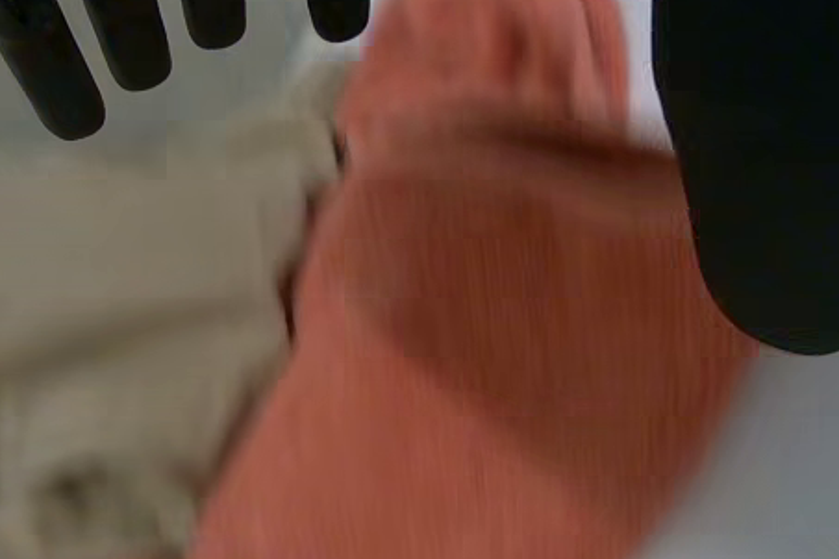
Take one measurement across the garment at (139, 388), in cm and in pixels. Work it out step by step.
True size ≈ 18.1 cm
Edges: (80, 159), (181, 550)
Apparent size = sqrt((181 - 80)^2 + (550 - 159)^2) = 404 px
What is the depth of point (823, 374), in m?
0.153
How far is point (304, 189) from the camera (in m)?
0.346
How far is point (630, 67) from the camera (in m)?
0.235
